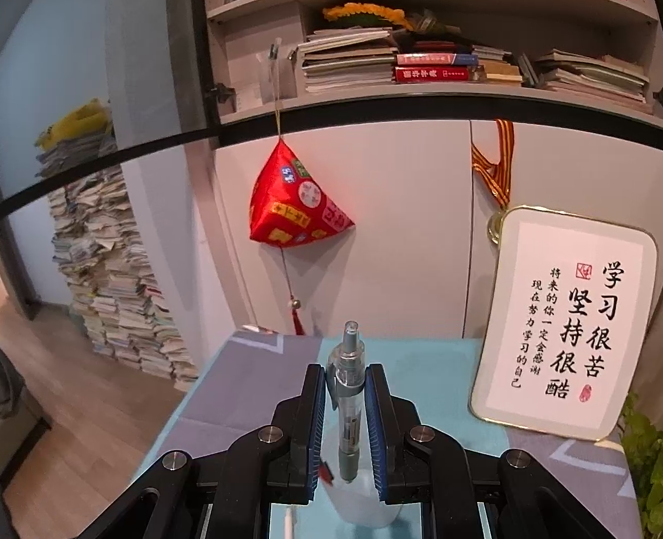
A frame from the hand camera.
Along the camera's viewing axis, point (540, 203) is 48.3 cm out.
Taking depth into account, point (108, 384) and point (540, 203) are 172.2 cm apart.
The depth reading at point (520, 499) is 4.5 cm.
